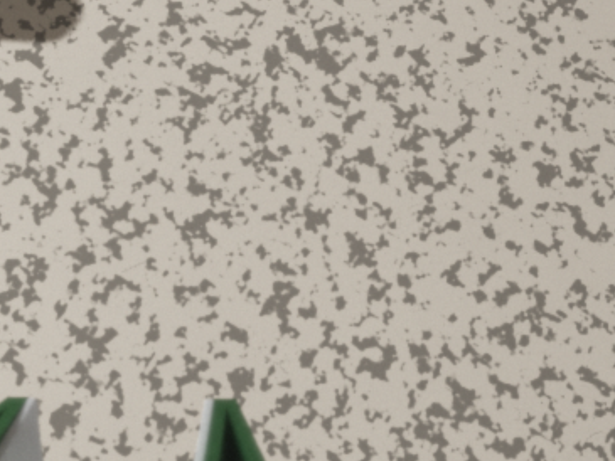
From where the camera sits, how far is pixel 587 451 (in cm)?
24.0

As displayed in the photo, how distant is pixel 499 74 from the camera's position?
0.270 metres

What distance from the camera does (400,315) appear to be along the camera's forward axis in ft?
0.792

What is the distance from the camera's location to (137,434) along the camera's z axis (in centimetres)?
21.8

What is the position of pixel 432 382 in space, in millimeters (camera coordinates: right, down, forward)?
(35, 43, 237)

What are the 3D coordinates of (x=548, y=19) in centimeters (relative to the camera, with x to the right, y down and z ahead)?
(7.7, -6.8, 27.9)

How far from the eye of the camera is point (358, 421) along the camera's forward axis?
0.756ft

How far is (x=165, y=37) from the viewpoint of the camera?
254 mm

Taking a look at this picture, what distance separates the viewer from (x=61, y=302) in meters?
0.225

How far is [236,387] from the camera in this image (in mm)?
227

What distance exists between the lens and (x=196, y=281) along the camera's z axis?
9.19 inches

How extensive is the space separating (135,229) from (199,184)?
0.023 meters

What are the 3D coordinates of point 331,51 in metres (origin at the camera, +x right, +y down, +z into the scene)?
(0.007, -0.055, 0.262)
